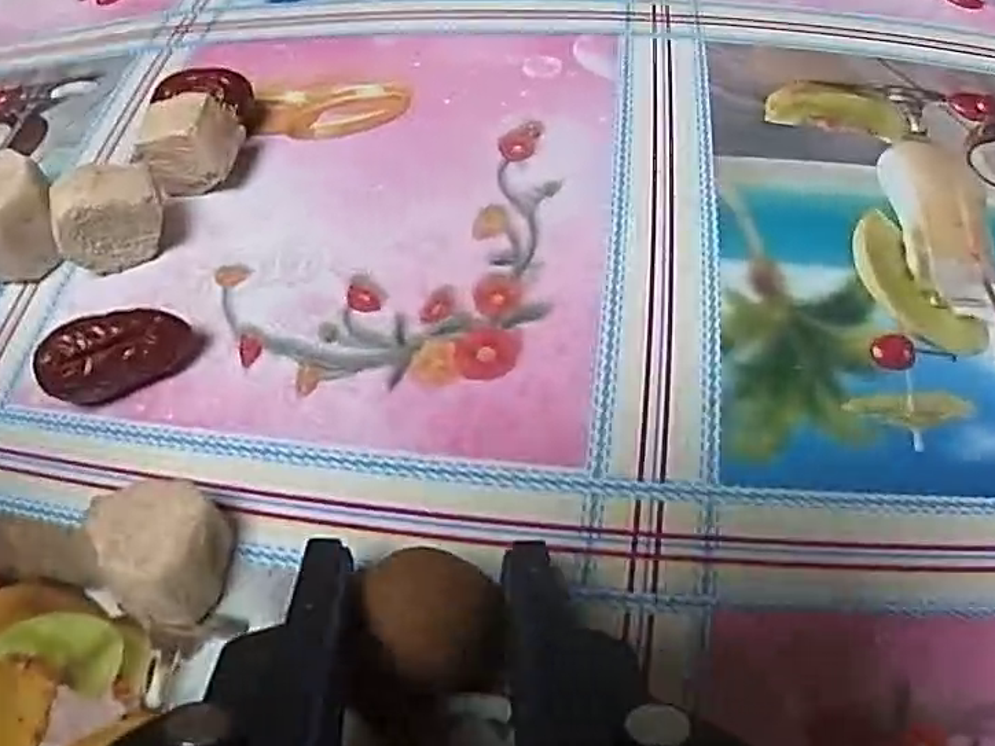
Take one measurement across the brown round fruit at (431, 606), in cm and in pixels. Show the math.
Actual size ≈ 2.0 cm
Edge pixels: (431, 548), (431, 693)
Apparent size = 693 - 548 = 145 px
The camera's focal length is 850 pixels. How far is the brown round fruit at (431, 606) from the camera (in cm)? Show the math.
Depth = focal length · actual size / apparent size = 850 · 2.0 / 145 = 11.7 cm
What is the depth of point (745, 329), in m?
0.152
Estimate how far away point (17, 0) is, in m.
0.296
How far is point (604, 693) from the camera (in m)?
0.087
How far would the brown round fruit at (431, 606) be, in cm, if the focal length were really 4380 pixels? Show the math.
Depth = focal length · actual size / apparent size = 4380 · 2.0 / 145 = 60.4 cm
